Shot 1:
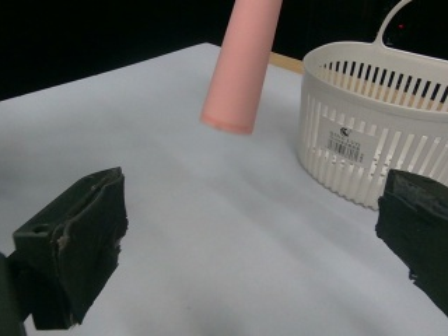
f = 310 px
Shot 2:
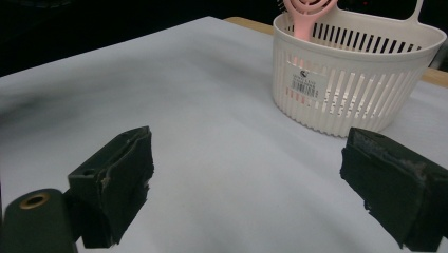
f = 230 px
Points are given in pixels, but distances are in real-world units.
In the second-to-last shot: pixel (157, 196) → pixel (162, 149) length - 7.9 cm
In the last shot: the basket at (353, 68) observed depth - 19.5 cm
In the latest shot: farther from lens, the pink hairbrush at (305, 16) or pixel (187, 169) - The pink hairbrush at (305, 16)
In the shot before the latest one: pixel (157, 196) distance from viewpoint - 28.6 cm
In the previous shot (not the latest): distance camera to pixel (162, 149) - 34.8 cm
